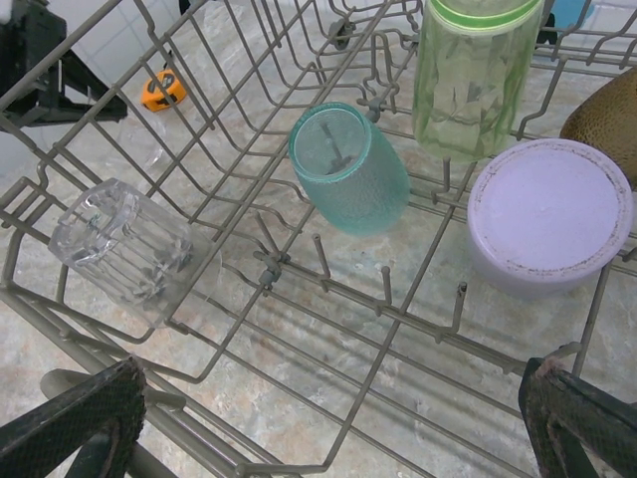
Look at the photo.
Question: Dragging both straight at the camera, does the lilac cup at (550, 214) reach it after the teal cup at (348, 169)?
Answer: no

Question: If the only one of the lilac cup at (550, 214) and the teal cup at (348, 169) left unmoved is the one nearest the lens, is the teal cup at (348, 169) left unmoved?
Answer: no

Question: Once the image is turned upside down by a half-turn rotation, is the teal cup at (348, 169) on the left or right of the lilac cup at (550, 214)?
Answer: right

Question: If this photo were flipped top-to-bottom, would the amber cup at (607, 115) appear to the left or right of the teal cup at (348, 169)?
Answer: right

